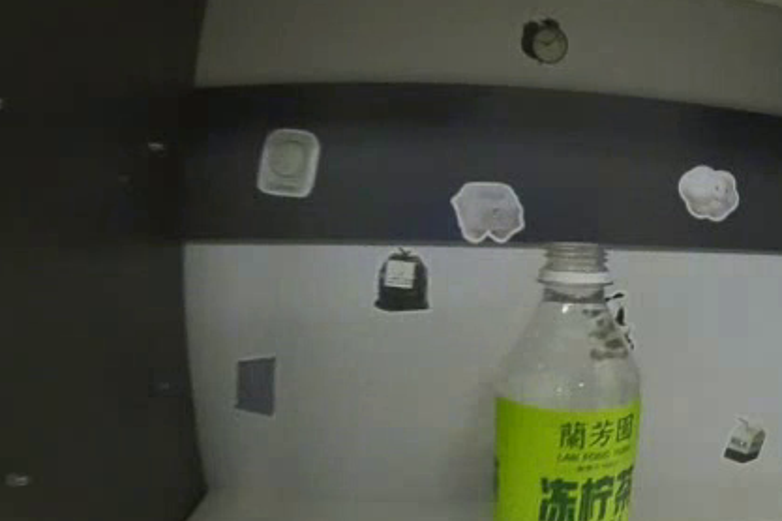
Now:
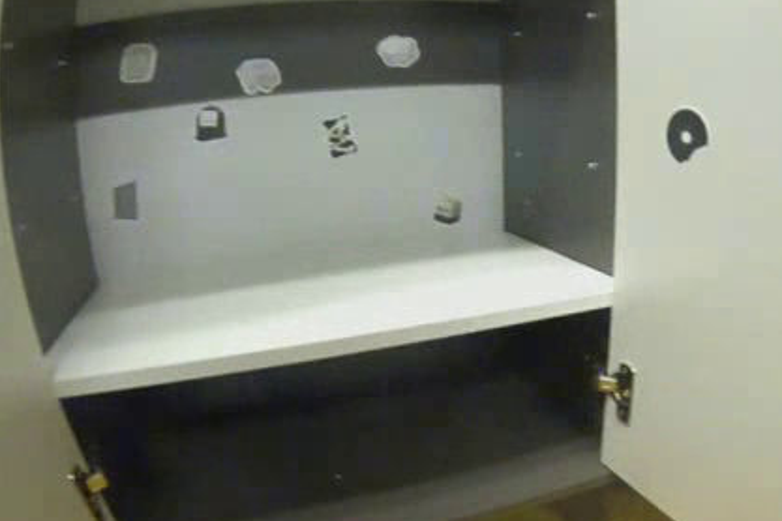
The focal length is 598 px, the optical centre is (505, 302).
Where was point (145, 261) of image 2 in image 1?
[279, 479]
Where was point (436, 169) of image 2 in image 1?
[736, 381]
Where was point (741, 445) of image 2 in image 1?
out of view
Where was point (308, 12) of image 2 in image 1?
[566, 109]
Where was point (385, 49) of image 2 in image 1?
[690, 188]
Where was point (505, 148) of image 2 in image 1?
out of view
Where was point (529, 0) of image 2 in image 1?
out of view
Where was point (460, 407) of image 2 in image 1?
out of view
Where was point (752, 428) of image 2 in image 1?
out of view
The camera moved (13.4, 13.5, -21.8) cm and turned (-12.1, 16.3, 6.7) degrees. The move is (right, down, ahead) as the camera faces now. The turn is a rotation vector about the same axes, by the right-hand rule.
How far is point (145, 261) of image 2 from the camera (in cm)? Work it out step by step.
Same point in image 1: (279, 479)
Lens distortion: too large to triangulate
Estimated depth ≈ 56.0 cm
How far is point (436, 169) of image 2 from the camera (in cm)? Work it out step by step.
Same point in image 1: (736, 381)
Lens distortion: too large to triangulate
Estimated depth ≈ 68.6 cm
